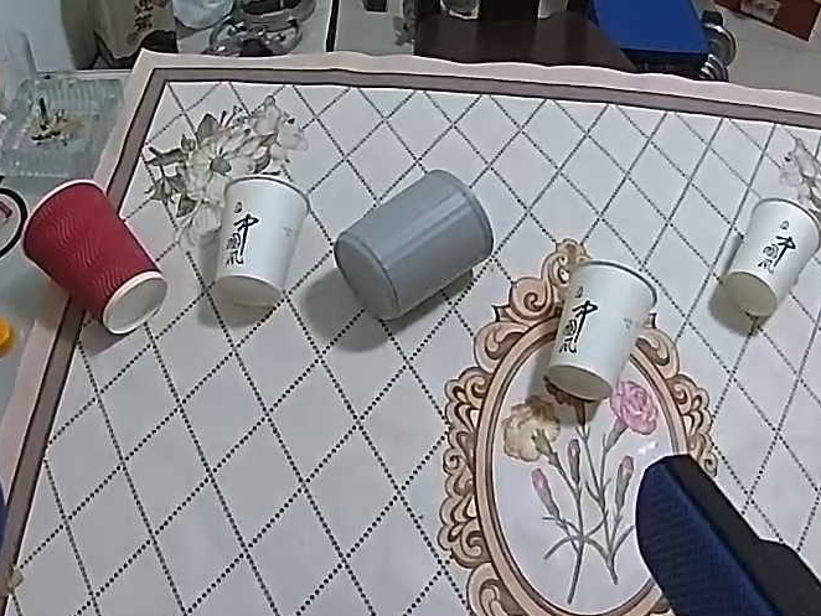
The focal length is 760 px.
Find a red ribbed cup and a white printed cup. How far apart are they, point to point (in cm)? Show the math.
Red ribbed cup: at (89, 252), depth ≈ 58.3 cm
White printed cup: at (258, 237), depth ≈ 60.0 cm
Difference across the image ≈ 13.4 cm
Depth difference = 60.0 - 58.3 = 1.7 cm
Total distance = √(difference across the image² + depth difference²) = √(13.4² + 1.7²) = 13.5 cm
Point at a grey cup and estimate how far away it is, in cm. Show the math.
Pixel: (414, 244)
Opposite edges: (351, 288), (481, 203)
Size in pixels = √((481 - 351)² + (288 - 203)²) = 155 px
Actual size ≈ 12.0 cm
Depth = focal length · actual size / size in pixels = 760 · 12.0 / 155 = 58.8 cm
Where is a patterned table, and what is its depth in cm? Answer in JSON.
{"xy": [262, 512], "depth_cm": 52.0}
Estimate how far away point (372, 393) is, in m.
0.57
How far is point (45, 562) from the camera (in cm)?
49.8
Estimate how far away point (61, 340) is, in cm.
61.6
